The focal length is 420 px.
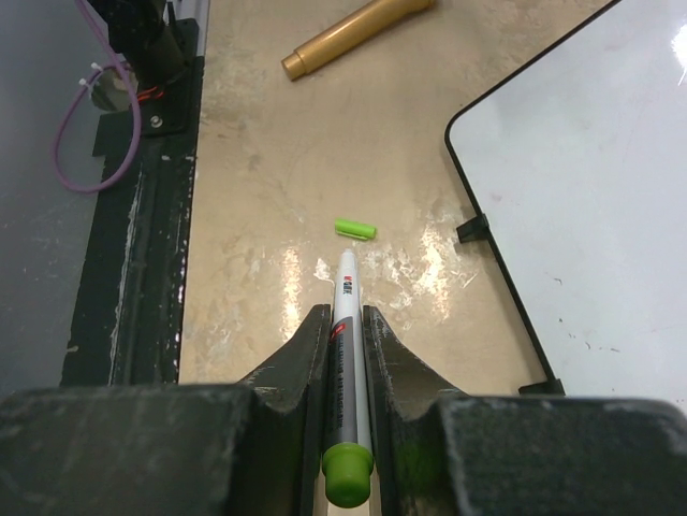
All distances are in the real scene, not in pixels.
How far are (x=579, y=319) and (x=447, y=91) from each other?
0.301 metres

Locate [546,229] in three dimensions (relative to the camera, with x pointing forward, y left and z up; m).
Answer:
(0.347, -0.161, 0.029)

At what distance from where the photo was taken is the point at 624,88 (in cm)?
33.0

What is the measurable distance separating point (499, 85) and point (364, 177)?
0.520 ft

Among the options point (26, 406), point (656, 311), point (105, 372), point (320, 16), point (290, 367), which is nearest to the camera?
point (26, 406)

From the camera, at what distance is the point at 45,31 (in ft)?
1.990

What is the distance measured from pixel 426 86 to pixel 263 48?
0.225m

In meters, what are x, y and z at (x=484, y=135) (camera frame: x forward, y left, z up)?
(0.401, -0.126, 0.122)

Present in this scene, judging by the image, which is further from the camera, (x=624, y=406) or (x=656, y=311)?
(x=656, y=311)

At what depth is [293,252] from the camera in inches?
16.72

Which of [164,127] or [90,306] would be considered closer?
[90,306]

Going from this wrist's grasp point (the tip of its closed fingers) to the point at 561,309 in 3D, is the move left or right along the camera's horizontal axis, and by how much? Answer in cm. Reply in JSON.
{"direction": "right", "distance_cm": 16.4}

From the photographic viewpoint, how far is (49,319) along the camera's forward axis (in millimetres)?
417

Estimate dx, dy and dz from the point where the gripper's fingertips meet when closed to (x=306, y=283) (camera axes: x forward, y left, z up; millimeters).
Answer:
(260, 43, 0)

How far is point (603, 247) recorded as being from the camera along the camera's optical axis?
0.317m

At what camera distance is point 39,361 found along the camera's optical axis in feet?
1.313

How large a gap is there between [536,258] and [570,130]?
0.111 m

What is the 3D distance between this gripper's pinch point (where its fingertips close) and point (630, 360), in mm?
247

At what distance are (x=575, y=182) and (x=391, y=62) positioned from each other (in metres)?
0.285

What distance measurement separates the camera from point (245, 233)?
1.445 ft

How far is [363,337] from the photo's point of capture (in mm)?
124

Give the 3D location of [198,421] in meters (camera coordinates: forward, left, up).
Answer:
(0.033, 0.012, -0.012)

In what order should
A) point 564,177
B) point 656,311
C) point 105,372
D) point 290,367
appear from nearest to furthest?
point 290,367 → point 656,311 → point 564,177 → point 105,372

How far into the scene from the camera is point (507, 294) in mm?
382

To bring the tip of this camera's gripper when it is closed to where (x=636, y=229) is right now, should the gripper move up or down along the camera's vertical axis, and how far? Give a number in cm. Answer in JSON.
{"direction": "up", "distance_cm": 4.4}

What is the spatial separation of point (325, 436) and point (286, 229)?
35.9cm
